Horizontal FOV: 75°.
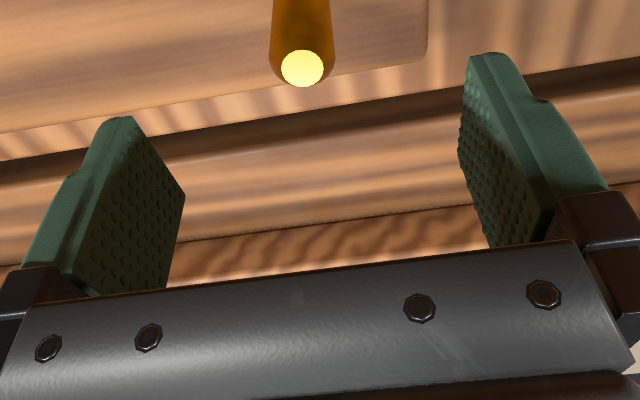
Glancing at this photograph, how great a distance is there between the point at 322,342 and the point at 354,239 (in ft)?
1.266

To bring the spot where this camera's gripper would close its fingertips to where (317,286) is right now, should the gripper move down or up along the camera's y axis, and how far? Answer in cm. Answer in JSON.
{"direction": "down", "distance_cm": 3.4}

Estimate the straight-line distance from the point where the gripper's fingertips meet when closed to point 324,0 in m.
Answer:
0.078

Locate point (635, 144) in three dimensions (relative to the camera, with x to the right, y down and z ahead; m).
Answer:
(0.299, -0.053, 0.394)

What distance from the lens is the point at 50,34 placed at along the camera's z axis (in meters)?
0.228

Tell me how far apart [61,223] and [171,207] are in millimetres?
41

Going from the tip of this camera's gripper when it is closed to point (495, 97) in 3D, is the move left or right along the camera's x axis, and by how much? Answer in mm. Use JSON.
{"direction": "right", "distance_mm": 46}

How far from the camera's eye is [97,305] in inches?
2.86

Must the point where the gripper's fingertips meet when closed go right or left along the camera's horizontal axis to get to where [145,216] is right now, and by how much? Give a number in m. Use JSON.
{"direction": "left", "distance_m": 0.046}

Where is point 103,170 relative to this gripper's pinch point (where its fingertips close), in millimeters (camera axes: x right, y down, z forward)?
(-51, 12, -23)

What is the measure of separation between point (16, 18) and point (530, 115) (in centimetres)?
25.7

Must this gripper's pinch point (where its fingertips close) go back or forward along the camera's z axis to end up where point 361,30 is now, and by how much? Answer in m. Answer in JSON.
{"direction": "forward", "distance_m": 0.103}

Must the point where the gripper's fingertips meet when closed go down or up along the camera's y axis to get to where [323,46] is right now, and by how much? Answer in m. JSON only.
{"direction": "up", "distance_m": 0.037}

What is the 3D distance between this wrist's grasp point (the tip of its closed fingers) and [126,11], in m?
0.155

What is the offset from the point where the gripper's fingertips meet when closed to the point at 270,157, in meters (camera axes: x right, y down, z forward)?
(-0.042, -0.020, 0.260)

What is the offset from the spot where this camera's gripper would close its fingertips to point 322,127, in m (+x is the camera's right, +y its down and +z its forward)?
(0.007, -0.047, 0.255)

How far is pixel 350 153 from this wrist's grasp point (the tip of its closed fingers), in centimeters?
26.3

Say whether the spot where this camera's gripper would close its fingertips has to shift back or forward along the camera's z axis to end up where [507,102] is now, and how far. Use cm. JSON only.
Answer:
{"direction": "back", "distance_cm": 3.4}

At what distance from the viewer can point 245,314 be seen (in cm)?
6.7

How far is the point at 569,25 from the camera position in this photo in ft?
0.979
